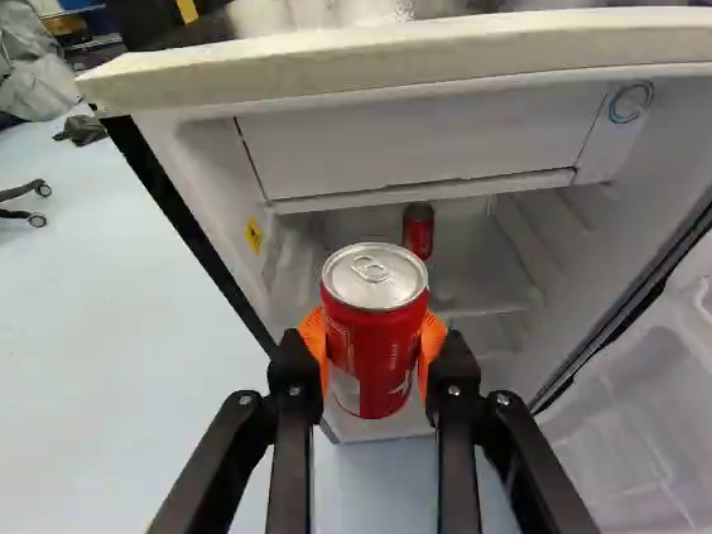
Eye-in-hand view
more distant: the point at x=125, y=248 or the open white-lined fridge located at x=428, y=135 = point at x=125, y=248
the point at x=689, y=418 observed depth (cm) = 20.9
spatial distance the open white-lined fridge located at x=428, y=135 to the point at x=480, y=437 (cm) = 23.4
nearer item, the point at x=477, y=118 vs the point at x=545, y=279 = point at x=477, y=118
